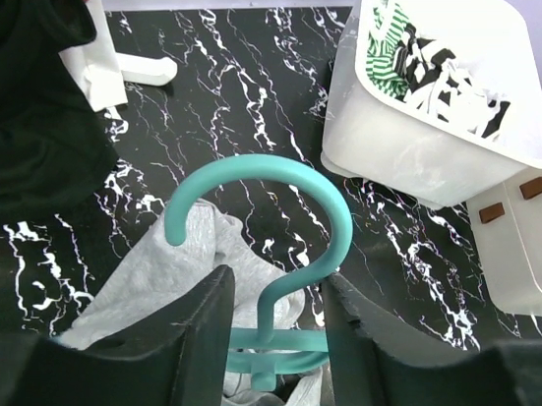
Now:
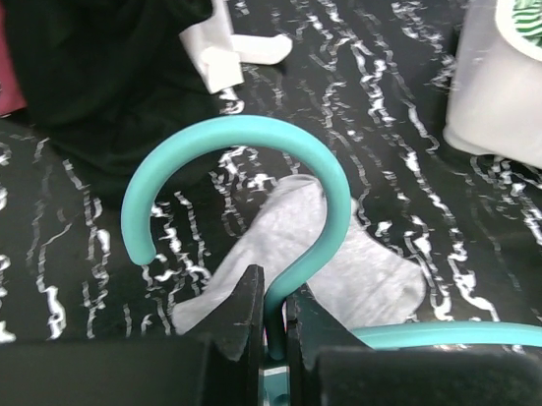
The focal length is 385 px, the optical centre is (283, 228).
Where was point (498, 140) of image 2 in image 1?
[363, 165]
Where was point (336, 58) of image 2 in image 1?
[221, 84]
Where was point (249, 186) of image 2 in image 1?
[137, 207]
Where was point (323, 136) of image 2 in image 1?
[210, 158]
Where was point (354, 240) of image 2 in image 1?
[241, 257]
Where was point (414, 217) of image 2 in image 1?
[295, 234]
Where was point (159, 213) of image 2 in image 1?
[36, 237]
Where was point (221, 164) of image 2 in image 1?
[107, 185]
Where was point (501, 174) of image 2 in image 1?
[368, 194]
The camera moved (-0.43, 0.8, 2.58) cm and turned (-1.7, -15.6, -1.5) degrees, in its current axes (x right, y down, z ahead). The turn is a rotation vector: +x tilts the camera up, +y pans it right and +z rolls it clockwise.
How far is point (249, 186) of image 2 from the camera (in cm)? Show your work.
In image 1: (137, 207)
Lens distortion: small
Corrected for the turn = (137, 207) rotated by (1.7, 15.6, 1.5) degrees = (249, 195)
Shift in y = 195 - 186 = 9 px, too small to triangulate
Depth by eye ~ 44.2 cm
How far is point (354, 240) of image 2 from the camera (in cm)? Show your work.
In image 1: (241, 257)
Lens distortion: small
Corrected for the turn = (241, 257) rotated by (1.7, 15.6, 1.5) degrees = (346, 246)
Shift in x = 346 - 354 = -8 px, too small to triangulate
Depth by eye ~ 41.3 cm
